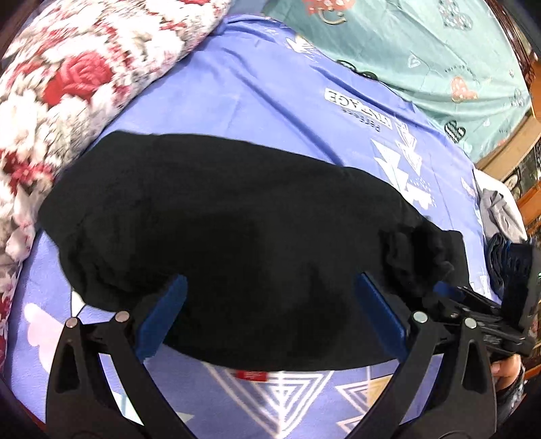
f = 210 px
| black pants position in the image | (237, 216) |
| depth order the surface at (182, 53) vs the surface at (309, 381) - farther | the surface at (182, 53) |
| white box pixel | not found |
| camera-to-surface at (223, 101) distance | 25.5 cm |
